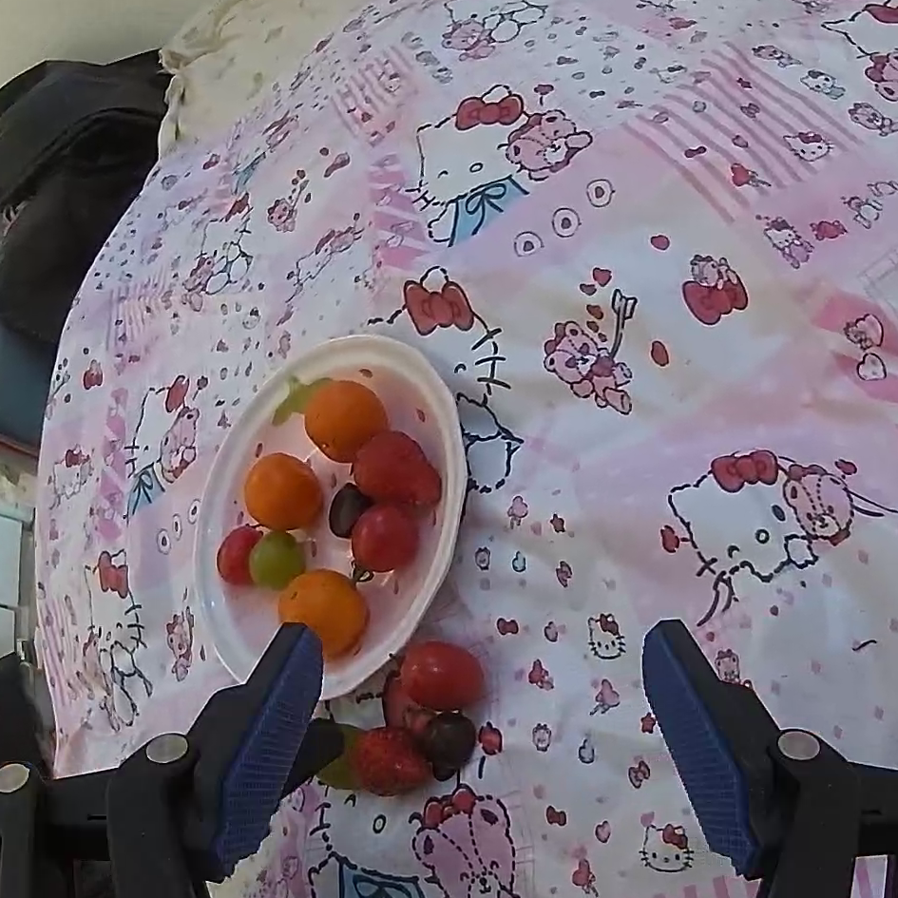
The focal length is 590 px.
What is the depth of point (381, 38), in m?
0.465
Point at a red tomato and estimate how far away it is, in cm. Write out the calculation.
Location: (439, 674)
Opposite edges: (400, 676), (484, 676)
Size in the image = 484 - 400 = 84 px
Real size: about 3.4 cm
Depth = focal length * real size / size in the image = 590 * 3.4 / 84 = 23.9 cm
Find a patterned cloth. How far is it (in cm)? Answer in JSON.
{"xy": [814, 219], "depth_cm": 18.8}
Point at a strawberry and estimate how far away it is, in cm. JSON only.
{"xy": [387, 764], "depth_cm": 21.5}
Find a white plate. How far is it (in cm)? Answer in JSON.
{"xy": [238, 614], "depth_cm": 31.5}
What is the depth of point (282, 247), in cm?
42.8
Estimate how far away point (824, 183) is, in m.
0.187
